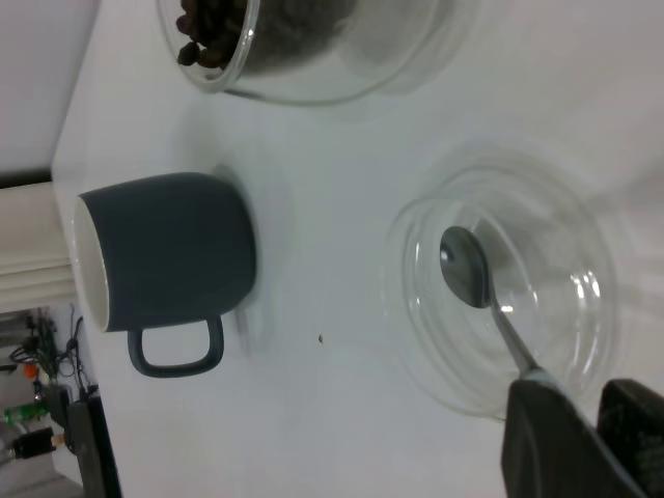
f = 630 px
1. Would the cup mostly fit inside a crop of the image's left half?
yes
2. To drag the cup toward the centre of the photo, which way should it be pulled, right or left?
right
